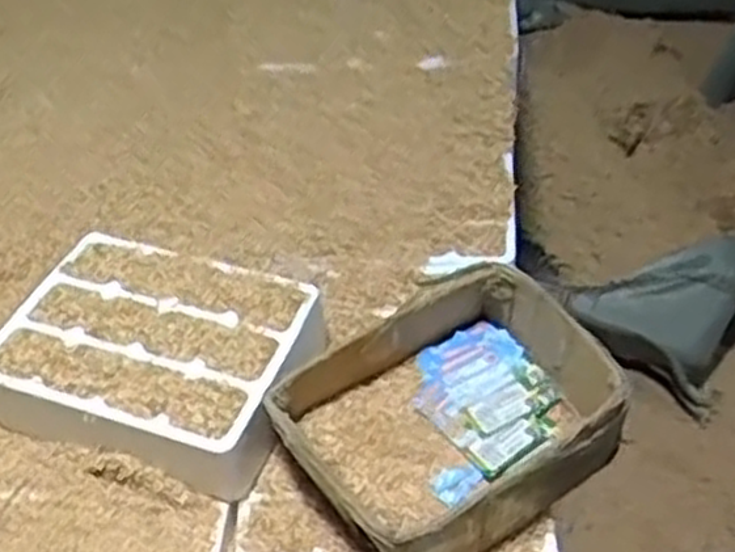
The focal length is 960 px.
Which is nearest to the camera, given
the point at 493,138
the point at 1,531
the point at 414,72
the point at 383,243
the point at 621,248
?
the point at 1,531

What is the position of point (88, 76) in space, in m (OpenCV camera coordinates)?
(-0.372, -0.265, 1.277)

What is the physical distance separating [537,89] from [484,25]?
0.543 meters

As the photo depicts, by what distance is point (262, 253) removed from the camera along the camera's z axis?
0.973 metres

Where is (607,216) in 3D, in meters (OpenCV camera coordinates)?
(0.443, -0.109, 1.785)

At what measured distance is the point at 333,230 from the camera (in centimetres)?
99.3

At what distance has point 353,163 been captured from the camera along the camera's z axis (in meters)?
1.075

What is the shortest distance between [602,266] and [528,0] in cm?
76.3

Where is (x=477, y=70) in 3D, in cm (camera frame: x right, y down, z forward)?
(13.5, -25.2, 118.4)

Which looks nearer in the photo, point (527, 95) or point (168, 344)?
point (168, 344)

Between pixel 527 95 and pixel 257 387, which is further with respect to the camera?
pixel 527 95

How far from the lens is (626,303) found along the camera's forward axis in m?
1.759

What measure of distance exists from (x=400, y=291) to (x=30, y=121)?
563 mm

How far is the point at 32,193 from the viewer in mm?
1053

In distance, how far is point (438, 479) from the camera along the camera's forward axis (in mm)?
743

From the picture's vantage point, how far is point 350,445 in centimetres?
76.0

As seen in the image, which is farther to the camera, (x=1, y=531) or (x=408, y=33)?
(x=408, y=33)

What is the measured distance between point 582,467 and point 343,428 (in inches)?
7.40

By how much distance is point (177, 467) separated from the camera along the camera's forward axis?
0.761 m

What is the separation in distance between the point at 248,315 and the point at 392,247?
0.215 meters

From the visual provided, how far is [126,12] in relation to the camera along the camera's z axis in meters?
1.434

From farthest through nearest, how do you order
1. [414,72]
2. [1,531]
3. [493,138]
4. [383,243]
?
[414,72]
[493,138]
[383,243]
[1,531]

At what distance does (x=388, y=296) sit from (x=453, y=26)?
0.518 meters
